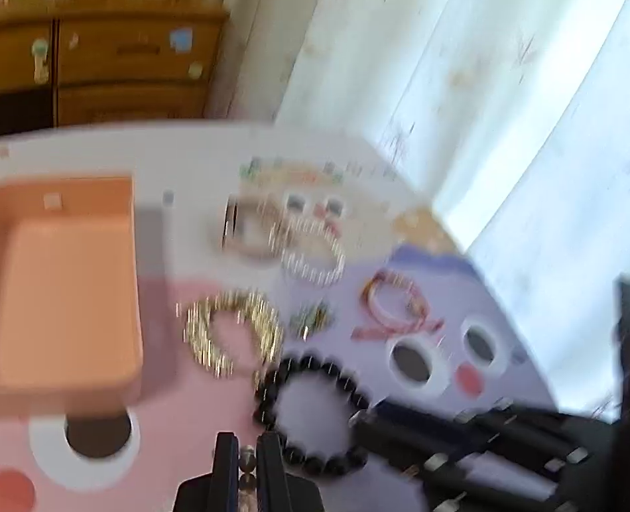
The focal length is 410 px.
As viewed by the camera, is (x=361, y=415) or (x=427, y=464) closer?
(x=427, y=464)

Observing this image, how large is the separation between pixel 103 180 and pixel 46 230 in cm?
6.5

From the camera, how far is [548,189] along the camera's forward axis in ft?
1.234

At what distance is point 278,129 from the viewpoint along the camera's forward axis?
52.8cm

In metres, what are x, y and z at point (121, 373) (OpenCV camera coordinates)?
(-0.119, 0.070, 0.224)

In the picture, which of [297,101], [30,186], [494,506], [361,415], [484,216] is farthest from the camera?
[297,101]

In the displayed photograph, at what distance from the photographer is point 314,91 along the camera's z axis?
0.591 m

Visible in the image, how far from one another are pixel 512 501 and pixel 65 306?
0.284 meters

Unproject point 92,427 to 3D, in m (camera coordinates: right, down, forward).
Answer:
(-0.128, 0.097, 0.196)

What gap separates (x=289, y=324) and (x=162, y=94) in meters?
0.713

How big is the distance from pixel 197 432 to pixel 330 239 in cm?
22.8

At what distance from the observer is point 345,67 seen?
1.871 feet

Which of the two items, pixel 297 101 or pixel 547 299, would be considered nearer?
pixel 547 299

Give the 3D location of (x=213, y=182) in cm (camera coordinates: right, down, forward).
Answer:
(-9.8, -7.5, 39.6)

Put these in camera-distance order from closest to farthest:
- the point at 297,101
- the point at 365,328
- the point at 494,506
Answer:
the point at 494,506
the point at 365,328
the point at 297,101

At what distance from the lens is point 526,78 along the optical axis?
38.7 cm

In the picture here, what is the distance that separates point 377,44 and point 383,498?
56.9cm

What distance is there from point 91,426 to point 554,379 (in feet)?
1.474

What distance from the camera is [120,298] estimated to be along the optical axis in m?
0.263

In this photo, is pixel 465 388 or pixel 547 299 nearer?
pixel 465 388

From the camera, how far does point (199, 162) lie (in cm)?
41.3

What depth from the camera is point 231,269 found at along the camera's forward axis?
1.058ft

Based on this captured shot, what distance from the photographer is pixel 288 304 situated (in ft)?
1.048
